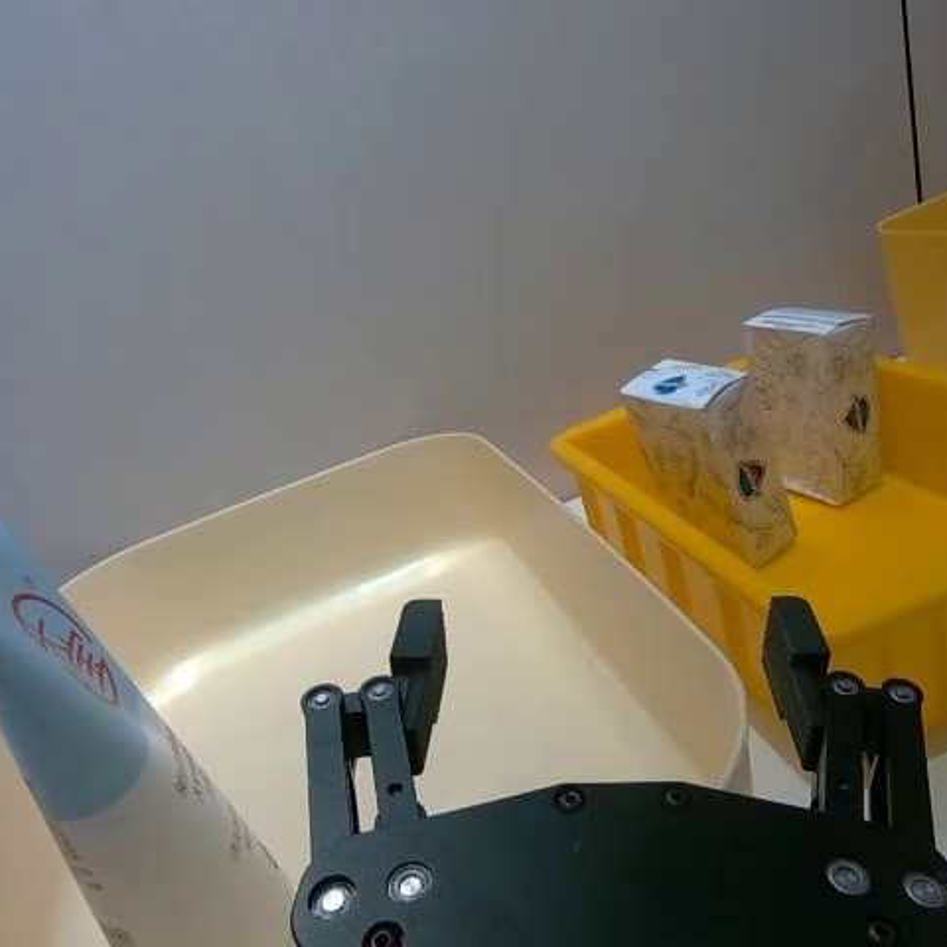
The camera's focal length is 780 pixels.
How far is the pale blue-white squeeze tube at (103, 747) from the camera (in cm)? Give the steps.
True size ≈ 4.0 cm
Endpoints: (36, 801), (152, 709)
Size in the image = √((152 - 36)² + (801 - 709)²) = 148 px
Depth = focal length × true size / size in the image = 780 × 4.0 / 148 = 21.1 cm
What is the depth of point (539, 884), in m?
0.11
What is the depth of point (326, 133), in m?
0.41
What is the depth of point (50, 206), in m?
0.37
